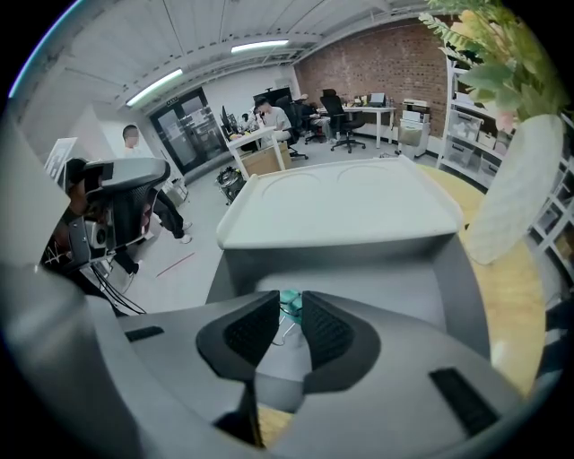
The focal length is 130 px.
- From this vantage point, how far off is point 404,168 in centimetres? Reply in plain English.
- 14.3 centimeters, roughly.
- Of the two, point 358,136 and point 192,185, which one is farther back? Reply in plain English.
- Farther: point 192,185
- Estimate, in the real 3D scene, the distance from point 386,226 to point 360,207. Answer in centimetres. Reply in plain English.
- Just about 3.0 centimeters.
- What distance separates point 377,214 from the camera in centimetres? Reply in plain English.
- Approximately 10.9 centimeters.
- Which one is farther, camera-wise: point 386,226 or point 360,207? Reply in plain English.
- Point 360,207 is the more distant one.
